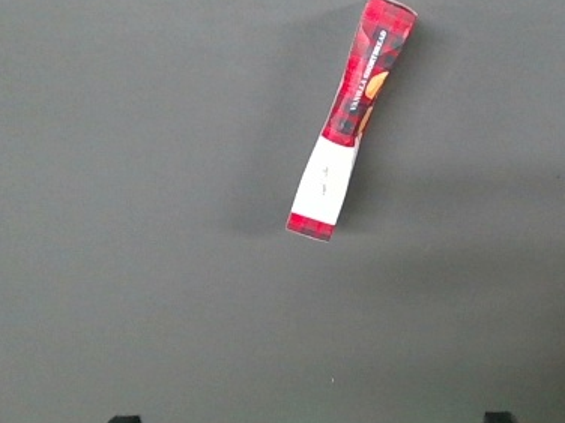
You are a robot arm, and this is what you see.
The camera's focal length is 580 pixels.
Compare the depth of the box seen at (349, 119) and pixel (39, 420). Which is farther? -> pixel (39, 420)
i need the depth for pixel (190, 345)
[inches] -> about 26.6 in
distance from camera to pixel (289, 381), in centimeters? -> about 67.7 cm
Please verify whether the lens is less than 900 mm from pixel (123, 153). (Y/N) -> Y
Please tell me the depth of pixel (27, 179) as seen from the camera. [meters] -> about 0.632 m
